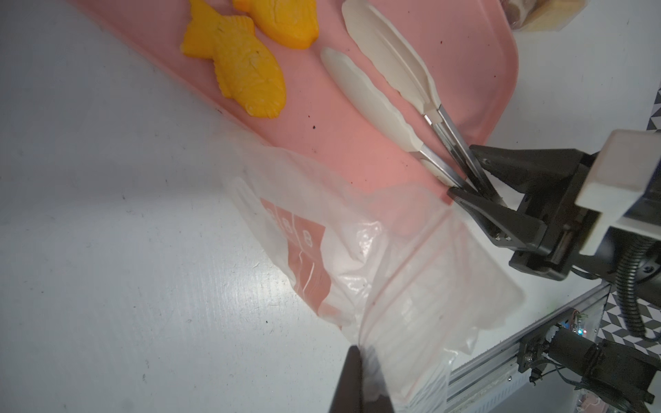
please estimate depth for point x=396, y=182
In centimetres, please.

21.2 cm

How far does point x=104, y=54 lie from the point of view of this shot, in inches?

4.6 in

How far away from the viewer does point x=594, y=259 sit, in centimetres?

18.5 cm

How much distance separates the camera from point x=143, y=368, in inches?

6.1 in

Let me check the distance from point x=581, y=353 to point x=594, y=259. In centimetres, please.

33.3 cm

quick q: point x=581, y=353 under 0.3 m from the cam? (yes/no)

no

